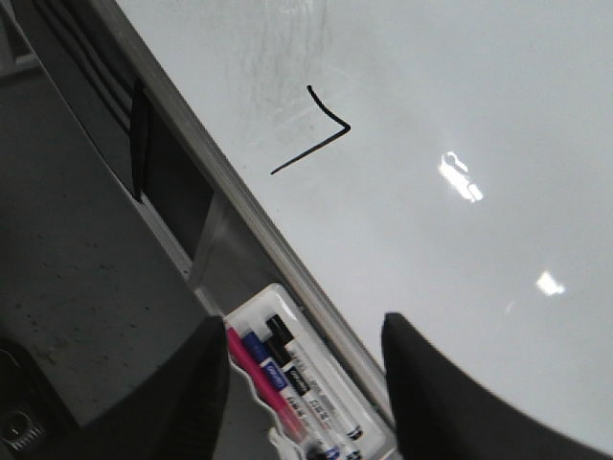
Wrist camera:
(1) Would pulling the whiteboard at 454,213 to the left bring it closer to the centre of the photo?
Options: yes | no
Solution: yes
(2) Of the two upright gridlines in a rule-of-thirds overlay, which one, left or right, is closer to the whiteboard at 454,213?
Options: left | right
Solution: right
